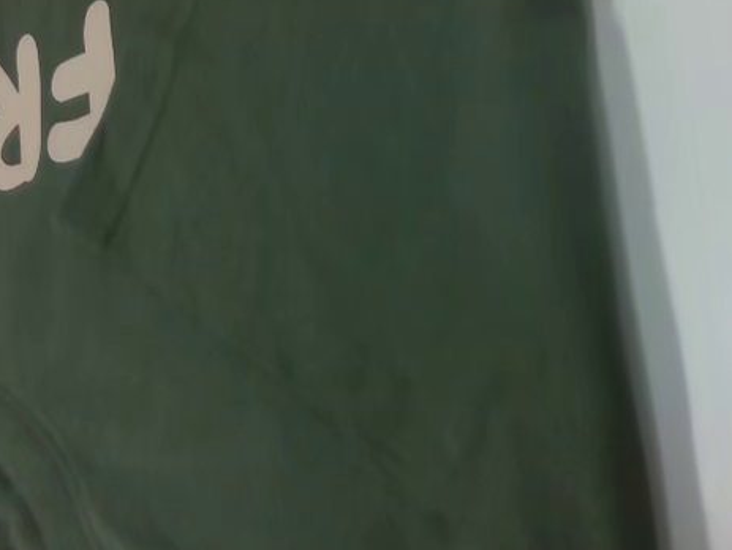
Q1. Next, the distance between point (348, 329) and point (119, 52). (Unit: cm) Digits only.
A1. 12.2

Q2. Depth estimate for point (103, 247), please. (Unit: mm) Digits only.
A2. 294

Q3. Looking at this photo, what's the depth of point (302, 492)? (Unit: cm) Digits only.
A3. 24.5

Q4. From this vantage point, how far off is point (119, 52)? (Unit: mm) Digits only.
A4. 294

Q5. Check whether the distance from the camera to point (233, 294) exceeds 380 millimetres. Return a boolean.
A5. false

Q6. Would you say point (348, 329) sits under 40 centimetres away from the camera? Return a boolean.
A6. true

